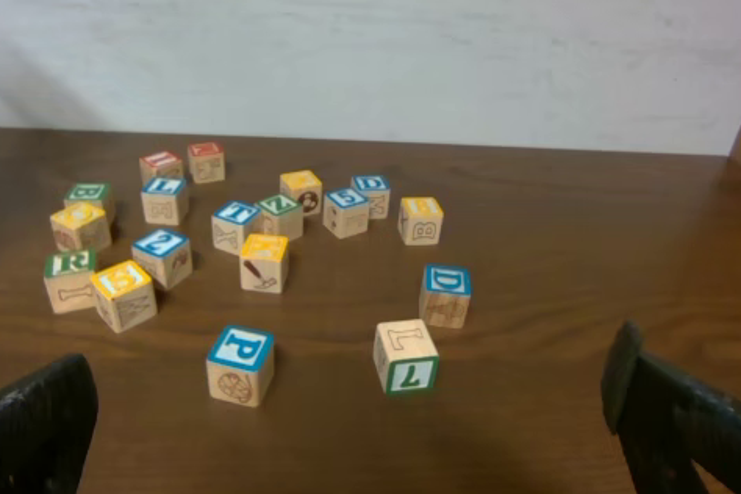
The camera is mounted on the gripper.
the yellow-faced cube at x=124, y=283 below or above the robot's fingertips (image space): Above
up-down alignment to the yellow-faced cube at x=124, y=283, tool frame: 0.101 m down
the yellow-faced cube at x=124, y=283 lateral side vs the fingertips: Left
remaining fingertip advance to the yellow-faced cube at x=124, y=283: 0.201 m
